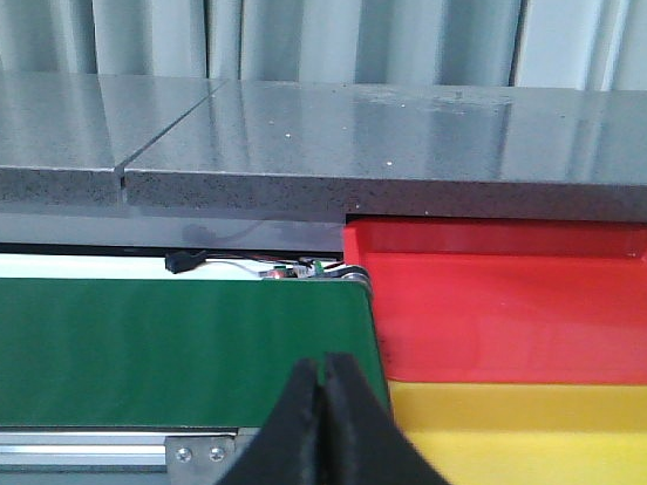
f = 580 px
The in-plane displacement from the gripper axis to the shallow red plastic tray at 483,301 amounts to 0.144m to the right and 0.161m down.
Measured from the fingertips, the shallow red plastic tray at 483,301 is 0.432m away.
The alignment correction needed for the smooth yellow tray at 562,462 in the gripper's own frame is 0.144m to the right and 0.177m down.
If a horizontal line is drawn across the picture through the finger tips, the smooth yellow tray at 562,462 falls below it.
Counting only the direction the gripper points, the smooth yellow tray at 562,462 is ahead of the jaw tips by 0.187m.
